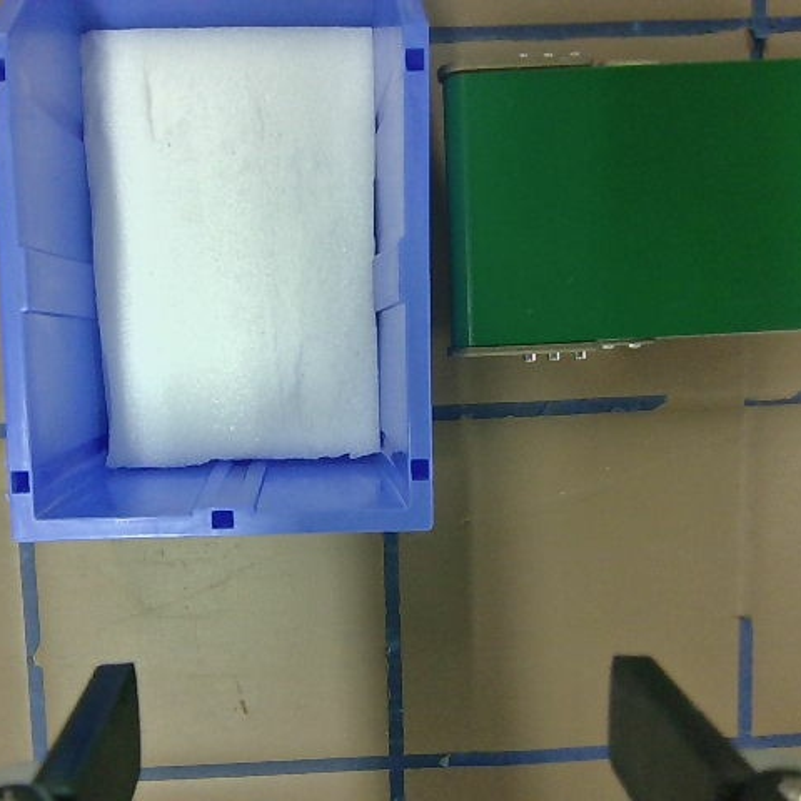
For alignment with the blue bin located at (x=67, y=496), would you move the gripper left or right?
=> left
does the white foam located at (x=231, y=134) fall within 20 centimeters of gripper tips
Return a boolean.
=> false
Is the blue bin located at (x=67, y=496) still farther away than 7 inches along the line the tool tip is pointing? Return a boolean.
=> true
